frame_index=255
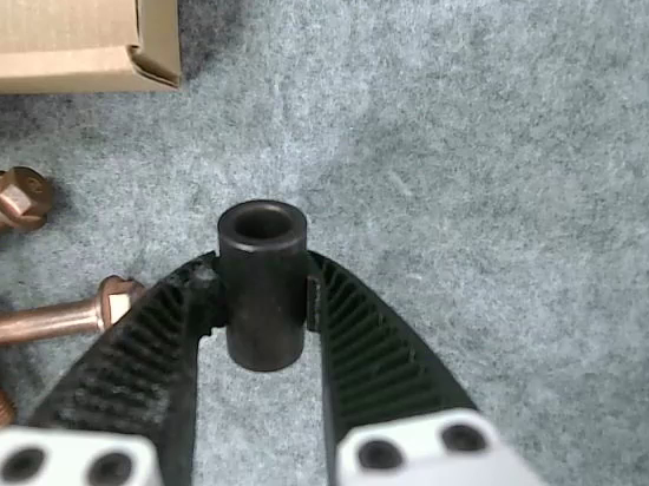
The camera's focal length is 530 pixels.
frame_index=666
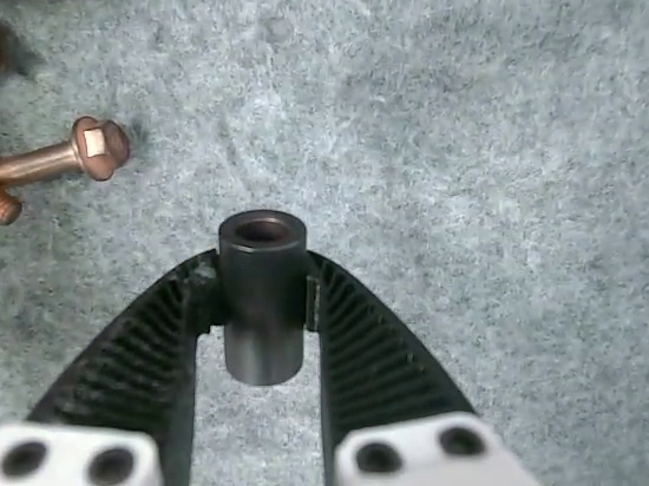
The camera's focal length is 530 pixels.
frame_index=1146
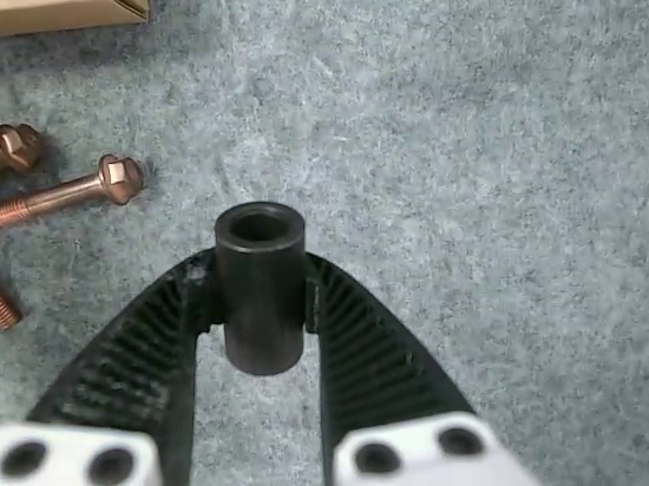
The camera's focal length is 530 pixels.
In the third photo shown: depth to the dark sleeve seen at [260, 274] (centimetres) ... 11.6
